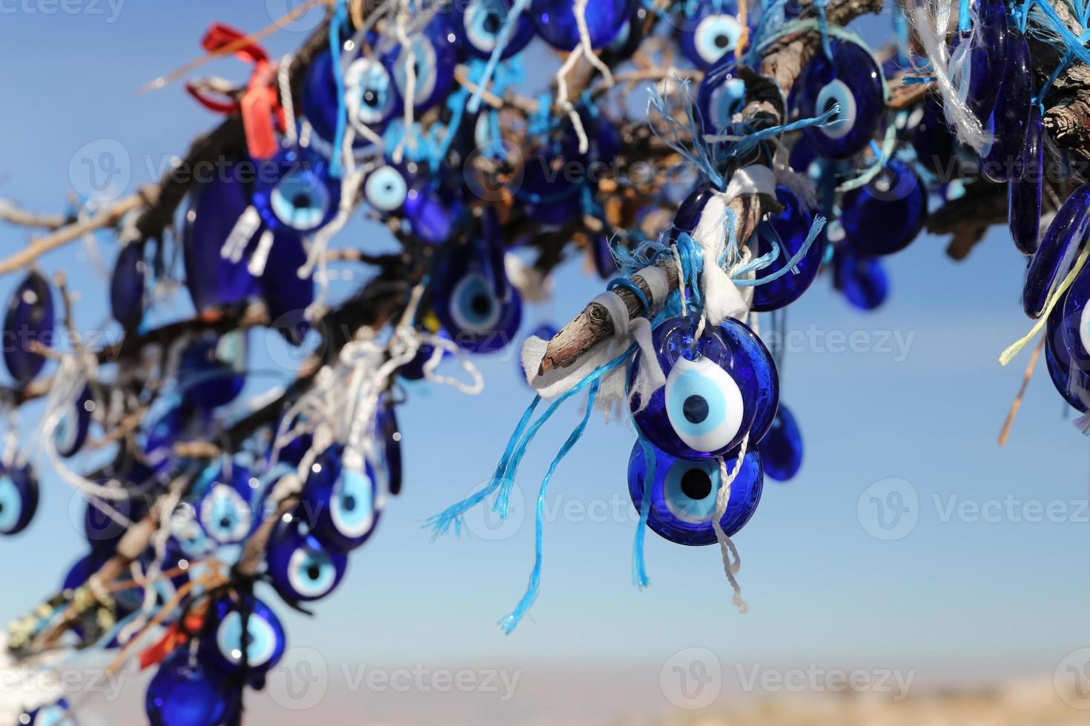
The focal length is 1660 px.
**Question:** how wide the small evil eye charm @ (707, 389) is? Tell me briefly.
**Answer:** About 0.044 m across.

**Question:** Work out how far the red ribbon @ (254, 95) is from the camera's viewpoint. Tell me briefly.
**Answer:** About 0.862 m.

**Question:** How wide is the blue string @ (540, 521), so I know how far to open the claw? Tell me briefly.
**Answer:** About 0.003 m across.

**Question:** distance from camera to the blue string @ (540, 521)? Tell me briefly.
**Answer:** The camera is 0.498 m from the blue string @ (540, 521).

